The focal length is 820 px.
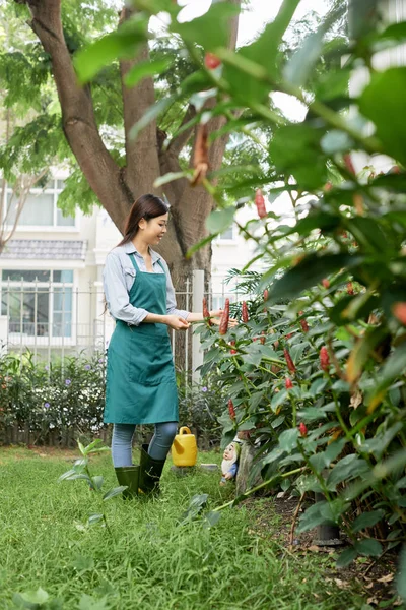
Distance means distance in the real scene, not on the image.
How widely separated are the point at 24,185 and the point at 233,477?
15.1 m

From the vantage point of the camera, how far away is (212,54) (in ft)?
3.08

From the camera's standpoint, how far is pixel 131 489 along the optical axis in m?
4.11

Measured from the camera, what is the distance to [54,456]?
6.98m

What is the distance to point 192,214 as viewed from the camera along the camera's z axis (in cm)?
852

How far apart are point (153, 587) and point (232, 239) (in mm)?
19093

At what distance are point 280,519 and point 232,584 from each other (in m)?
0.90

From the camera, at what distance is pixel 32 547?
288 centimetres

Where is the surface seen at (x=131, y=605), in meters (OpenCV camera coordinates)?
(-0.20, 0.83, 2.28)

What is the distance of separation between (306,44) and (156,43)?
8.02 m

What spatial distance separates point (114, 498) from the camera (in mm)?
3936

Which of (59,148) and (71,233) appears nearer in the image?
(59,148)

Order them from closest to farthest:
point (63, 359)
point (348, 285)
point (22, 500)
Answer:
point (348, 285)
point (22, 500)
point (63, 359)

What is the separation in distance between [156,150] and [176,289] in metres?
1.43

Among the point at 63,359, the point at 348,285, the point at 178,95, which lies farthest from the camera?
the point at 63,359

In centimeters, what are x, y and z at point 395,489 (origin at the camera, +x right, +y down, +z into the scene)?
(48, 46, 207)

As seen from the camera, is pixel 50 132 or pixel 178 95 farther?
pixel 50 132

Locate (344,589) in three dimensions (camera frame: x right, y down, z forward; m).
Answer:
(0.41, 0.83, 2.40)

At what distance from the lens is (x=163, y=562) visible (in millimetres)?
2607

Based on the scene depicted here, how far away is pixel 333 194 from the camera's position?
3.46 ft

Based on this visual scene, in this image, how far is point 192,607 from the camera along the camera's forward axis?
2338 millimetres

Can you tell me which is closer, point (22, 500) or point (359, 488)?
point (359, 488)

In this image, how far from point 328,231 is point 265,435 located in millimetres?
2580
